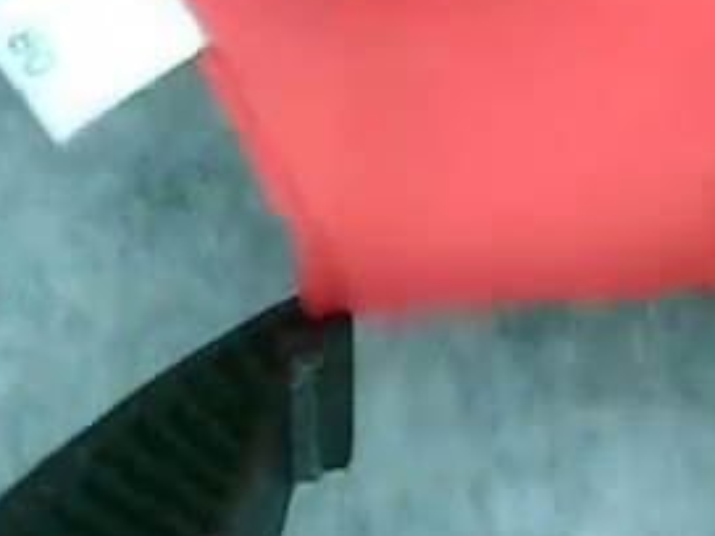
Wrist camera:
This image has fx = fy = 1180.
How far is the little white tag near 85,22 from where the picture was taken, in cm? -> about 13.4 cm
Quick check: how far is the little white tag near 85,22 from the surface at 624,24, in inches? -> about 2.4 in
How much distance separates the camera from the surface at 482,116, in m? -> about 0.138 m
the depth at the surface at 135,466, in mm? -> about 104 mm
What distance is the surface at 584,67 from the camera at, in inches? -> about 5.3 in
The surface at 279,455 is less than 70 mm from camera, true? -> no
